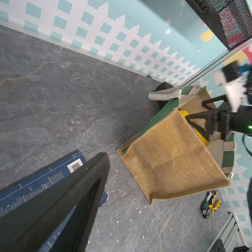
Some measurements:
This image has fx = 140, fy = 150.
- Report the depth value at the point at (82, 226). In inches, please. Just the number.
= 3.1
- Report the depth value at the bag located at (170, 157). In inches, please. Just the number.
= 12.0
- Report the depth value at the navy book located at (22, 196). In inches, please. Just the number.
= 10.8
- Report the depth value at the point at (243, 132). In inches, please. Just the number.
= 10.4
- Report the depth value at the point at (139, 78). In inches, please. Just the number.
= 25.4
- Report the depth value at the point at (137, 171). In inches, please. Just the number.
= 15.9
